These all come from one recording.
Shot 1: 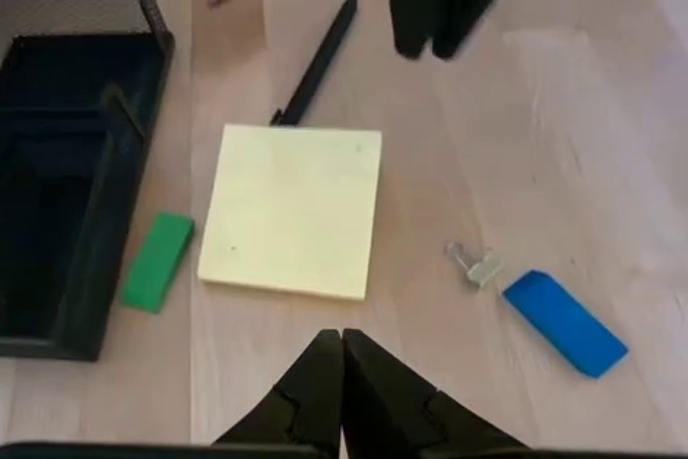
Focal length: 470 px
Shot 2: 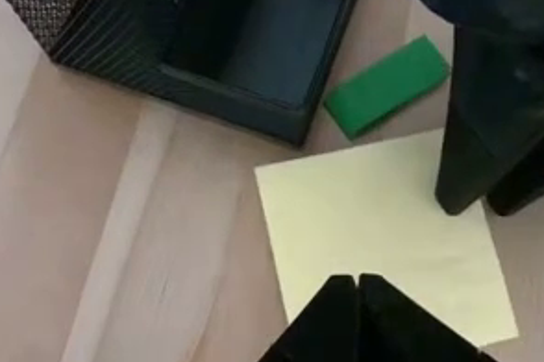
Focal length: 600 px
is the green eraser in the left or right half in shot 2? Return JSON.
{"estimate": "right"}
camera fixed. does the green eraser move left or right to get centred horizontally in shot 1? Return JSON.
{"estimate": "right"}
